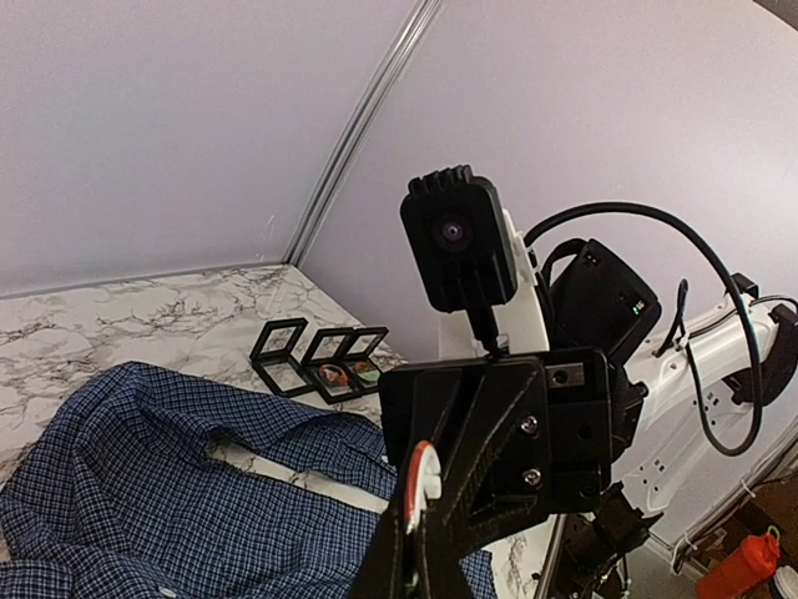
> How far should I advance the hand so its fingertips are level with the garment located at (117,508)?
0.116 m or so.
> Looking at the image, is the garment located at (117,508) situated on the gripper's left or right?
I'd say left.
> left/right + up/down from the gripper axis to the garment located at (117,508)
The gripper should go 0.252 m left and 0.186 m down.
